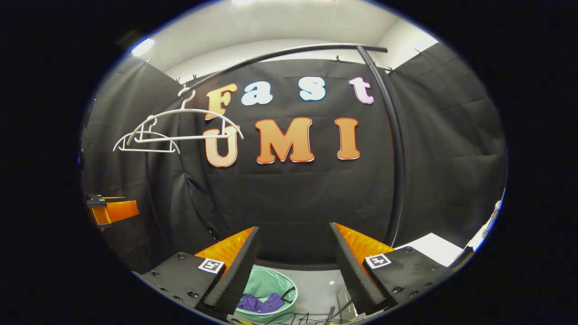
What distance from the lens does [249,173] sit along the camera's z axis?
93.0 centimetres

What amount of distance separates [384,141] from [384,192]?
0.416 metres

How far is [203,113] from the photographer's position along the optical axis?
97.0 centimetres

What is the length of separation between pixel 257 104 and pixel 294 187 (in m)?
0.708

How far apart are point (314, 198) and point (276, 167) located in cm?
33.6

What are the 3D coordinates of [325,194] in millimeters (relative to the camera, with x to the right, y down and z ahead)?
(225, 206, 888)

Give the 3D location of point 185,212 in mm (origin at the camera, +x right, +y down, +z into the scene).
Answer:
(-830, 419, 873)

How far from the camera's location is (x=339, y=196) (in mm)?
881

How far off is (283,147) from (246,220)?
649 millimetres

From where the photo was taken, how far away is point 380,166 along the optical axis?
33.48 inches

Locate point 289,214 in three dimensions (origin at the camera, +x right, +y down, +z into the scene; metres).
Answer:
(-0.006, 0.366, 0.918)

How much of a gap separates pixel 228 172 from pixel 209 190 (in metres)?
0.262

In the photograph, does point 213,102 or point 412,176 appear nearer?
point 412,176

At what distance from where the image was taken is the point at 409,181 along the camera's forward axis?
0.811m

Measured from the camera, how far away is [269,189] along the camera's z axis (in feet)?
3.020

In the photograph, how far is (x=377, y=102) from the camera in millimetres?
839

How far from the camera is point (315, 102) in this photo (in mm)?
885

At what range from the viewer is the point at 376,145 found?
84.8 cm
